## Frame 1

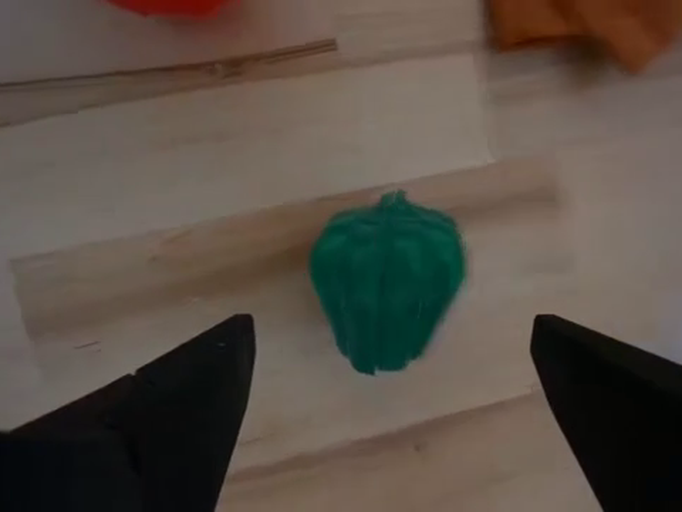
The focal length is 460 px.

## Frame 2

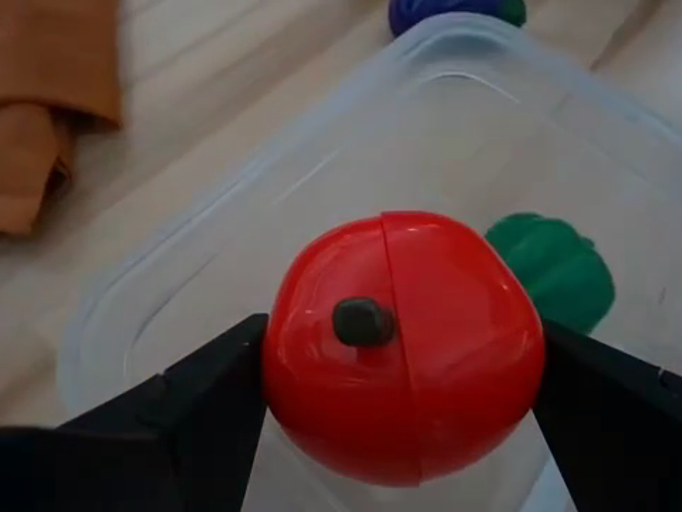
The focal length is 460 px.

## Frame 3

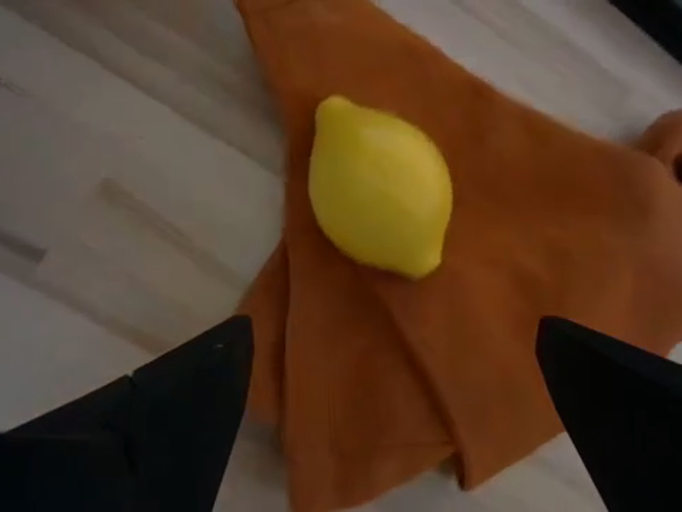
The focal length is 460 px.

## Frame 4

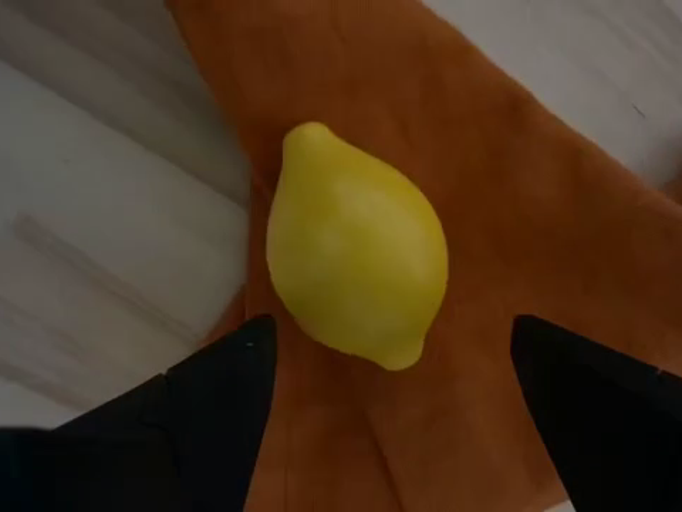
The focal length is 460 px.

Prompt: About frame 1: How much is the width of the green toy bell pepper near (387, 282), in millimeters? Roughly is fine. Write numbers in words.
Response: Forty-six millimetres

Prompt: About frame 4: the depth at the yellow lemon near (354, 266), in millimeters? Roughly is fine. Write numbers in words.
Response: One hundred one millimetres

